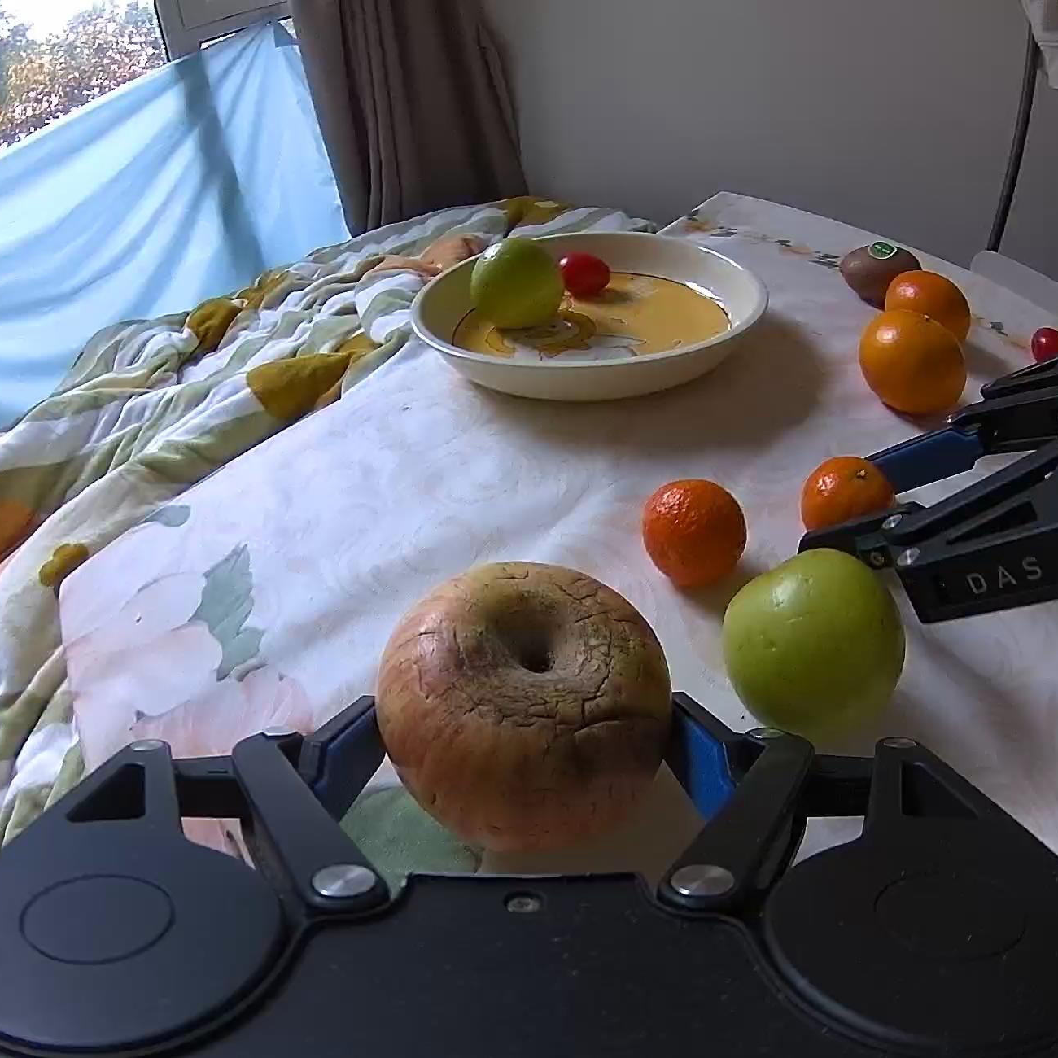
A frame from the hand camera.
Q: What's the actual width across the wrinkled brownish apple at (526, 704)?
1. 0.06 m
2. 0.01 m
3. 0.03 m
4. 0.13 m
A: 1
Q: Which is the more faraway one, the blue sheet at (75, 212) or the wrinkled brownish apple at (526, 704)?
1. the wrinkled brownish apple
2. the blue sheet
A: 2
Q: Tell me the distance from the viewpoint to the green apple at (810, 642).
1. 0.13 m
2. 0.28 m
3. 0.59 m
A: 1
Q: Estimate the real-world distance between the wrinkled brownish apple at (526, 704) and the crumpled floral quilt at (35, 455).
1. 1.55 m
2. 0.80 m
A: 2
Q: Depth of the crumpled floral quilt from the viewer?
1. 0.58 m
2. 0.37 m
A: 1
